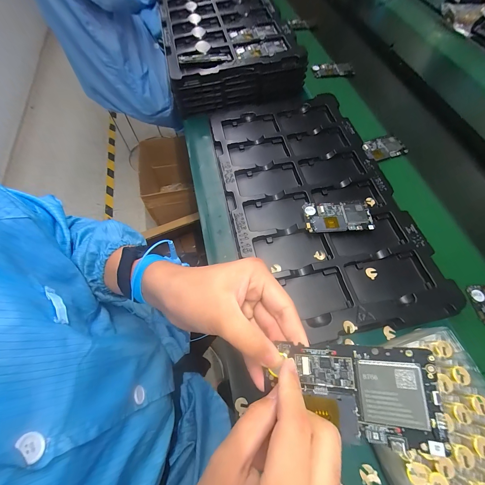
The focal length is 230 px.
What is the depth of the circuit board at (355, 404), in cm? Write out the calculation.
Edge pixels: (279, 351), (434, 358)
True size ~ 12.2 cm
Apparent size = sqrt((434 - 279)**2 + (358 - 351)**2) = 155 px
Depth = focal length * true size / apparent size = 230 * 12.2 / 155 = 18.1 cm
